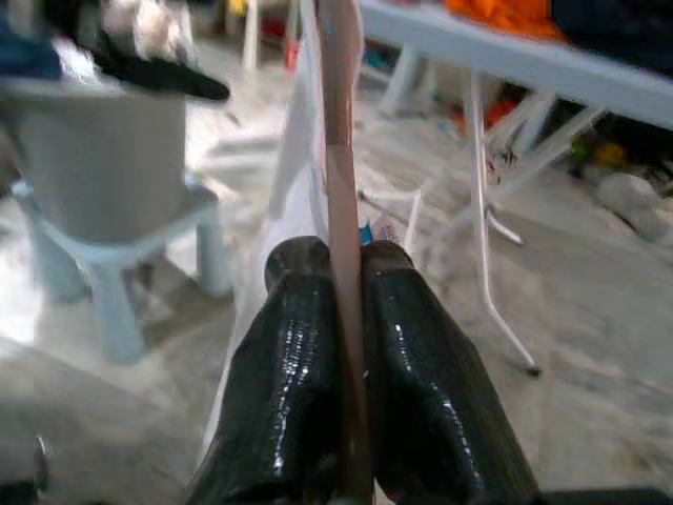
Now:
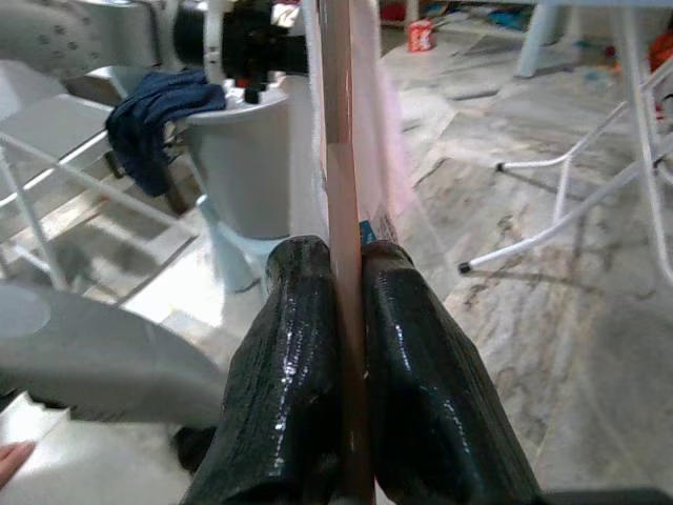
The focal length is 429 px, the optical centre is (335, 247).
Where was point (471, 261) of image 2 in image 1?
hidden
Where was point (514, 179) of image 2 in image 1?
[372, 208]
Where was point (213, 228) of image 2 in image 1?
[33, 226]
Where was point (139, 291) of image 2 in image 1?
out of view
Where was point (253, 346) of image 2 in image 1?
on the gripper
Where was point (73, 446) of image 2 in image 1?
out of view
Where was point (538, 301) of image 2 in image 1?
hidden
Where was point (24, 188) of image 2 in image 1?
out of view
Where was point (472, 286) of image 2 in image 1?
hidden
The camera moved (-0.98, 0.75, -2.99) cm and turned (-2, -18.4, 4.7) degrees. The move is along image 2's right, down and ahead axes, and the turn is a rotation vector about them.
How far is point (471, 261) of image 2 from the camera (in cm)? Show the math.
In image 1: hidden, so can't triangulate
Depth ≈ 110.0 cm
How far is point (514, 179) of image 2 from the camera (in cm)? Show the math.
In image 1: (372, 208)
Lens distortion: small
With the camera's turn undone = (372, 208) rotated by (2, 18.4, -4.7) degrees = (516, 180)
Disparity in x = 516 − 514 = 2 px, too small to triangulate
Depth ≈ 136.8 cm
